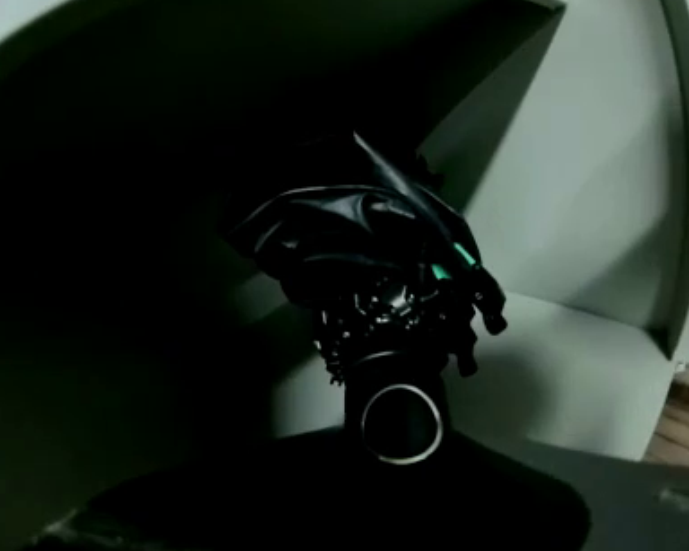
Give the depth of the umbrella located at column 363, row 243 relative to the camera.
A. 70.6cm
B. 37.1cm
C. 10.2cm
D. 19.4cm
C. 10.2cm
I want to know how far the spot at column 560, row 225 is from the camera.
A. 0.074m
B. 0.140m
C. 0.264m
B. 0.140m
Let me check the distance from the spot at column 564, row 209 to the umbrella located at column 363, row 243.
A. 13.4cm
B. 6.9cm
A. 13.4cm
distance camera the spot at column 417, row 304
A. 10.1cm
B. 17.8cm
A. 10.1cm
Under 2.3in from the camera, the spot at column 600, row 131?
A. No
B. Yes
A. No
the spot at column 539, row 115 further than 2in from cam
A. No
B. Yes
B. Yes
